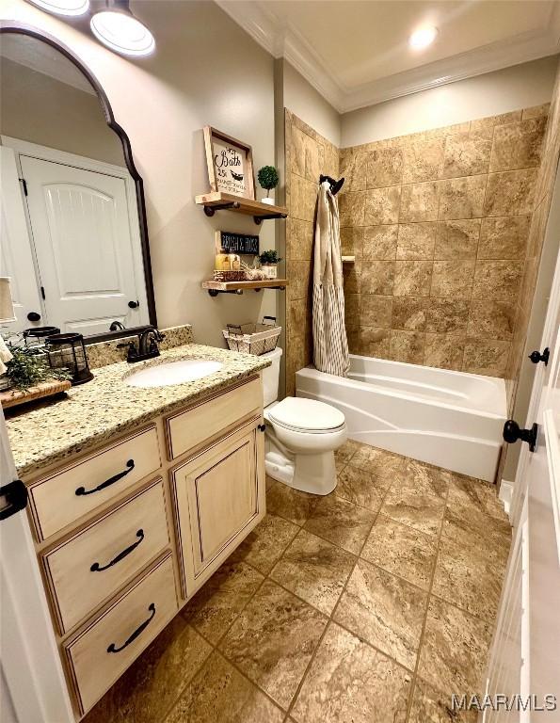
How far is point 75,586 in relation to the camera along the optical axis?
80 cm

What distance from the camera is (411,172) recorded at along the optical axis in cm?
251

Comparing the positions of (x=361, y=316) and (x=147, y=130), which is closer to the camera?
(x=147, y=130)

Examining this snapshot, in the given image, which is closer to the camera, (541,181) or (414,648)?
(414,648)

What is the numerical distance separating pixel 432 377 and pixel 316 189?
179 cm

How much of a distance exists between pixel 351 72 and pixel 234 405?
256 cm

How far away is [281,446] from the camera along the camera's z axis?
2.05 meters

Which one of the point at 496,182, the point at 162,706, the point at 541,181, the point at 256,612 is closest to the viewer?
the point at 162,706

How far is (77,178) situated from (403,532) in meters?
2.11

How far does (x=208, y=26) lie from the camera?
5.06ft

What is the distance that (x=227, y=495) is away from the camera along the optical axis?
1.30m

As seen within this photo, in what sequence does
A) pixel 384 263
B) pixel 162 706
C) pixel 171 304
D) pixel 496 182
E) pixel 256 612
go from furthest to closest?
pixel 384 263 → pixel 496 182 → pixel 171 304 → pixel 256 612 → pixel 162 706

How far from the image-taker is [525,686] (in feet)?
1.32

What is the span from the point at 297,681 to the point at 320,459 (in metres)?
0.96

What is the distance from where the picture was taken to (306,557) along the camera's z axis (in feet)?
4.92

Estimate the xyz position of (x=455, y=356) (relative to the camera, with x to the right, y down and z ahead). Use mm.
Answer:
(1432, -42, 2623)

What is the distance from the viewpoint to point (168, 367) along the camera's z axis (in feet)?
4.77

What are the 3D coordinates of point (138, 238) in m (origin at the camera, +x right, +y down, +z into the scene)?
(-0.61, -0.53, 1.38)

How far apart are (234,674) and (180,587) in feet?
1.07

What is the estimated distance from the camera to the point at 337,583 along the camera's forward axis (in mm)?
1380

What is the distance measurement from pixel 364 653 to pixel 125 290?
165 cm

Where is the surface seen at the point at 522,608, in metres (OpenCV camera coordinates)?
(0.37, 0.38, 0.49)

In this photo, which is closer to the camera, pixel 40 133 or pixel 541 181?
pixel 40 133
